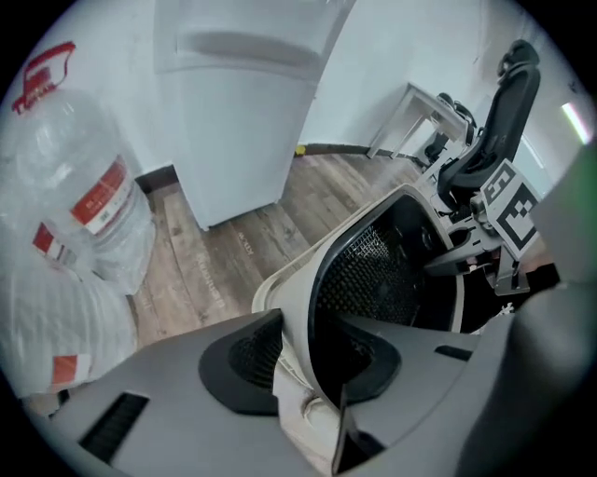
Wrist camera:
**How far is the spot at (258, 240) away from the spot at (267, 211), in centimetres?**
12.6 centimetres.

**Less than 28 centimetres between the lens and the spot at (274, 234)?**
No.

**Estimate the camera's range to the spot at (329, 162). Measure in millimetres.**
827 millimetres.

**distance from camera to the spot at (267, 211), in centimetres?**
50.0 centimetres.

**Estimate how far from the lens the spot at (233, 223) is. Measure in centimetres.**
43.7 centimetres.

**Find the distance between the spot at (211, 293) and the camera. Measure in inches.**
12.8 inches.

